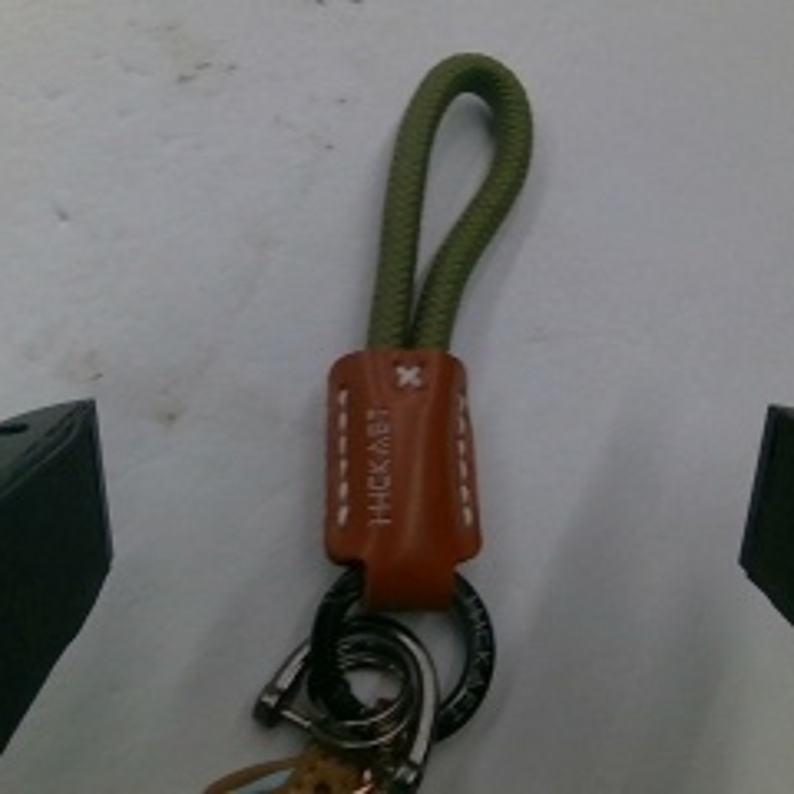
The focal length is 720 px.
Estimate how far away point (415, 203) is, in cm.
13.0
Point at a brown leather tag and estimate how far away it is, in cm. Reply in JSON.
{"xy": [398, 471], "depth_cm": 10.7}
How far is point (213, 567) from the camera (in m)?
0.116
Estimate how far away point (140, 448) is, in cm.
12.2
